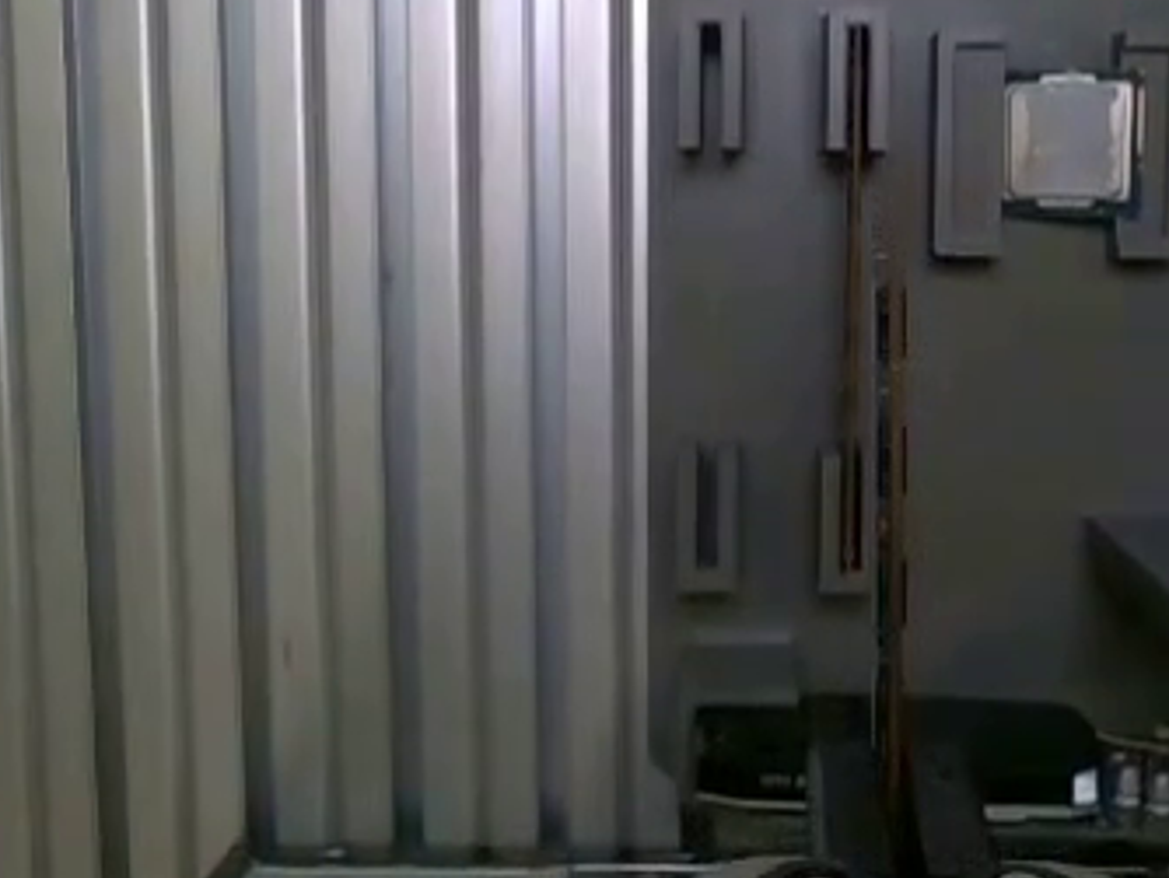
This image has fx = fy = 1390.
- To grasp the square processor chip at (1069, 141), what opening width is needed (inches)? Number only.
= 1.2
- Find the distance between the tray at (1069, 428) and the camera. (Unit: inches) Number only.
= 14.3
- How far apart are the square processor chip at (1069, 141) and the tray at (1069, 428) in real space, point to point (inches)? Number only.
= 2.9
